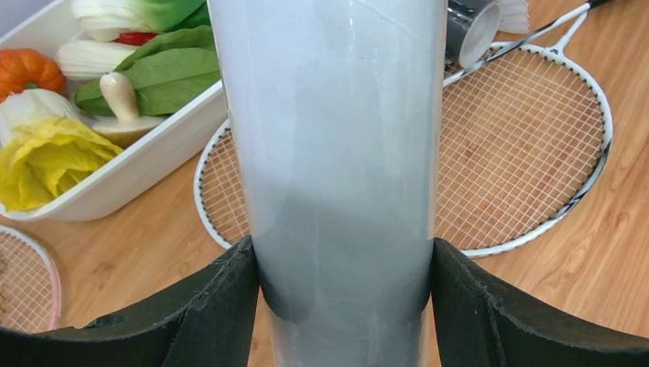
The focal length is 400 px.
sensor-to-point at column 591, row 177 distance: 341 mm
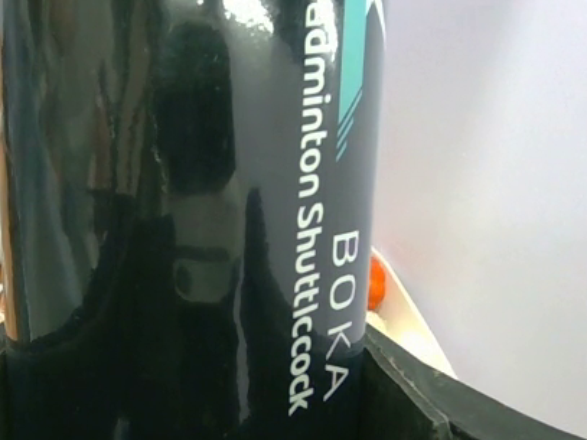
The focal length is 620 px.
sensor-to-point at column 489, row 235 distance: 720 mm
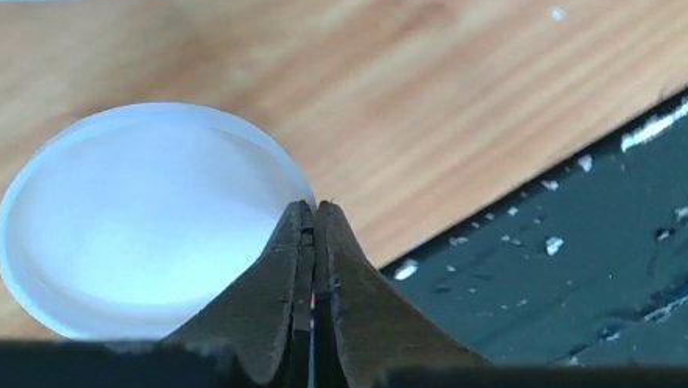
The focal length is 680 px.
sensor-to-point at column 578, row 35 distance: 168 mm
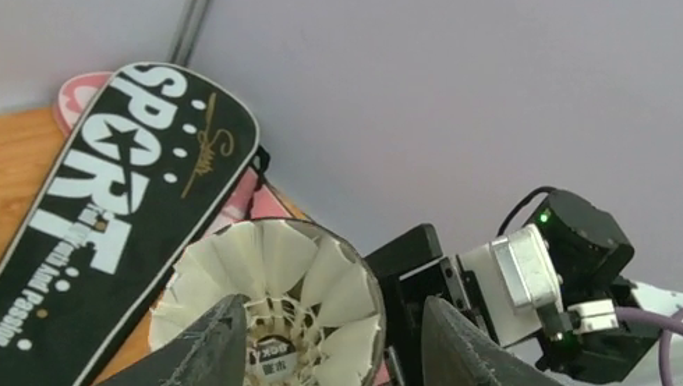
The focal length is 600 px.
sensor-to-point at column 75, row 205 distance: 707 mm
